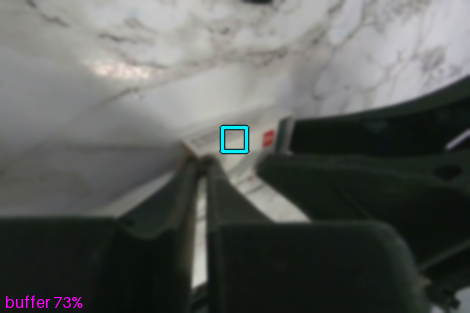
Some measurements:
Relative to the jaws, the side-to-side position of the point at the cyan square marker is 1.5 cm right.
